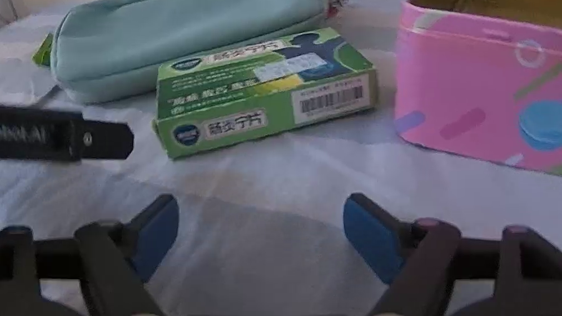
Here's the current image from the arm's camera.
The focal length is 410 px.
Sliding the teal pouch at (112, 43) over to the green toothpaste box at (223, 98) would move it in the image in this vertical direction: down.
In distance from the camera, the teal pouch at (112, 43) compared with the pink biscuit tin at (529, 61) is farther.
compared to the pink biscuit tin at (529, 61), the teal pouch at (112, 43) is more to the left in this shot.
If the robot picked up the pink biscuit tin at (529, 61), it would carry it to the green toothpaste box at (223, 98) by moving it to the left in the frame.
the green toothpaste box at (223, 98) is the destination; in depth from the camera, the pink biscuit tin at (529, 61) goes farther
